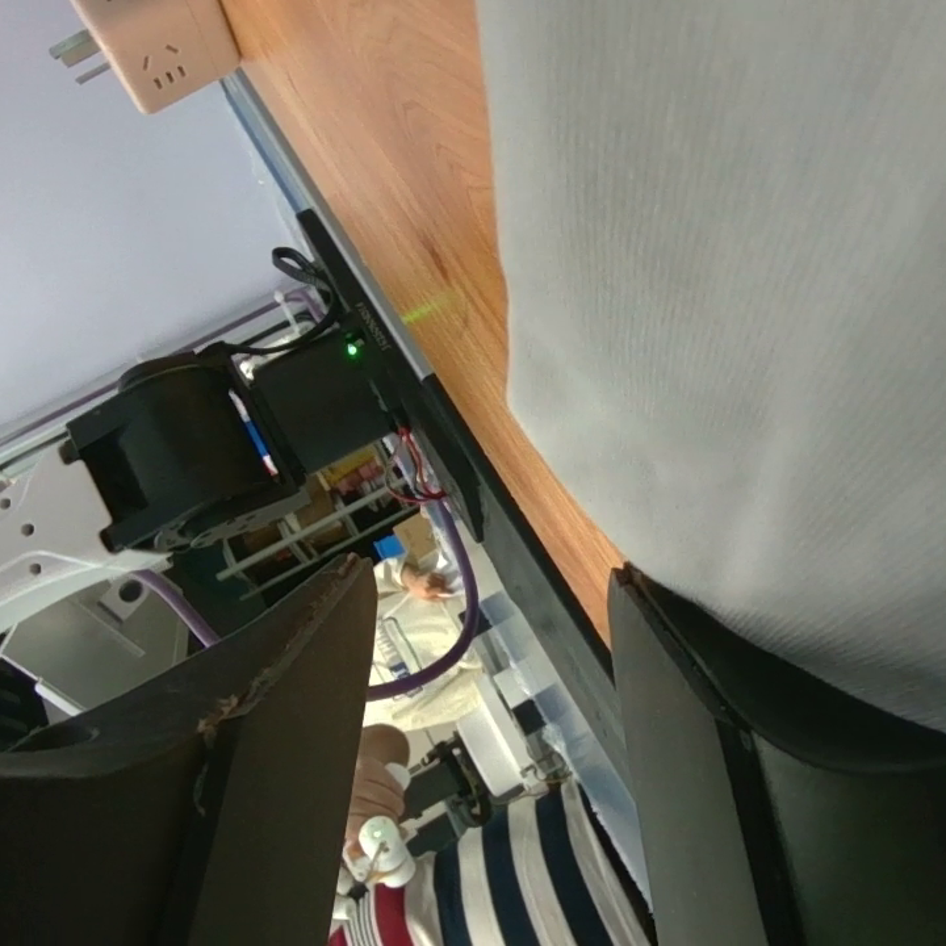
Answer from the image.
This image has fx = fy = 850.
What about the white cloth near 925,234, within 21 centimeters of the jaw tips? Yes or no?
yes
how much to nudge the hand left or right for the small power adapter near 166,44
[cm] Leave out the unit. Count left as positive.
15.1
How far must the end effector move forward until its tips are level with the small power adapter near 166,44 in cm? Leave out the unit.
31.8
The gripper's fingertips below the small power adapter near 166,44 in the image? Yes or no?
yes
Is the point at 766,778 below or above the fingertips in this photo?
below
